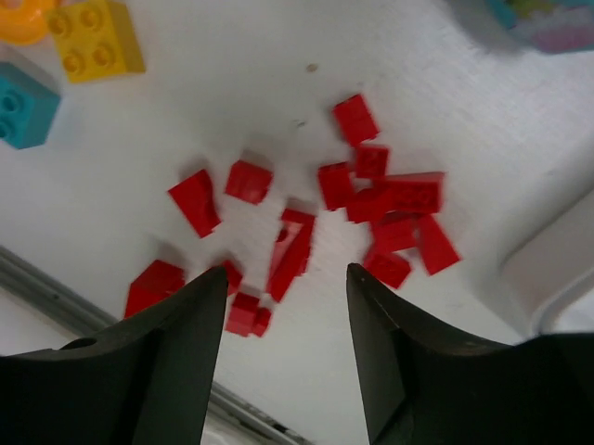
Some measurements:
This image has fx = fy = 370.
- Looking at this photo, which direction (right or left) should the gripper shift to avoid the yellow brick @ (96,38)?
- right
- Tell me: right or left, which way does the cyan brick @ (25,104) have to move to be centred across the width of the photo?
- right
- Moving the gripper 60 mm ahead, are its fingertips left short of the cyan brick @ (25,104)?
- yes
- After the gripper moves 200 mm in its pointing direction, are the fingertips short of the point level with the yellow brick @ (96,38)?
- no
